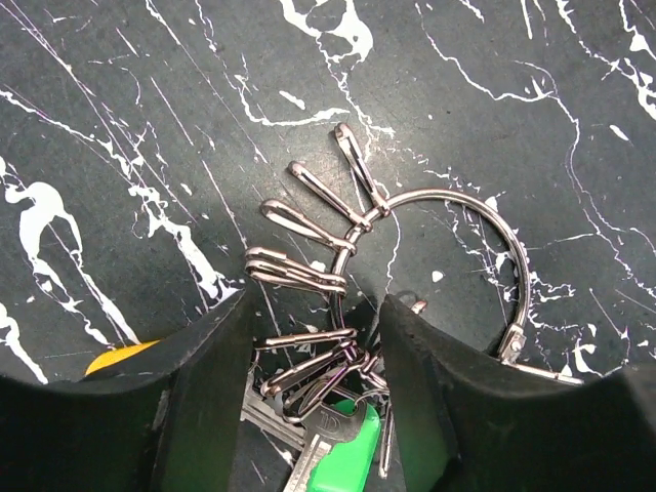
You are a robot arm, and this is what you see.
**How far does the camera sit from the spot at pixel x=364, y=39?**
~15.4 cm

**How long would a straight line from the spot at pixel x=364, y=39 to the green key at x=346, y=463 be?**
~16.5 cm

**What's the camera's distance to the green key at x=346, y=463?**
~15.5 cm

**depth from camera for the spot at pixel x=614, y=151**
~17.1 cm

**I want the one farther from the camera, the spot at pixel x=626, y=311 or the spot at pixel x=22, y=67.**
the spot at pixel x=626, y=311

**What's the distance from my viewpoint to the spot at pixel x=507, y=367?**
~7.9 cm

**Distance of the spot at pixel x=480, y=153 from the lens?**
~16.2 cm

**Say the depth of the spot at pixel x=283, y=419.**
~15.3 cm

